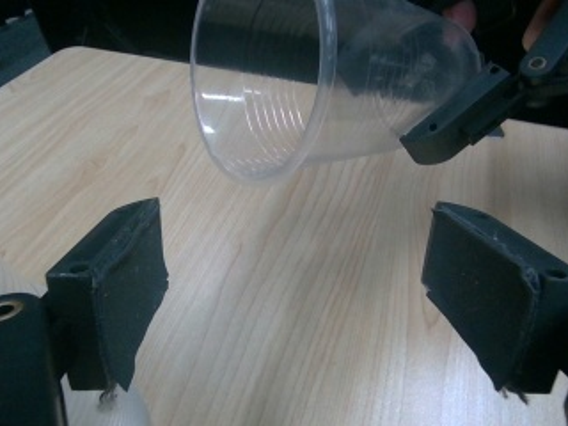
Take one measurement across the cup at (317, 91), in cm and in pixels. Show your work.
Physical size ≈ 9.4 cm
Edge pixels: (192, 91), (455, 91)
Size in pixels = 455 − 192 = 263 px
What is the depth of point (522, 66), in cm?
12.7
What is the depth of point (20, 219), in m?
0.29
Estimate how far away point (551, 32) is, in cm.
12.6
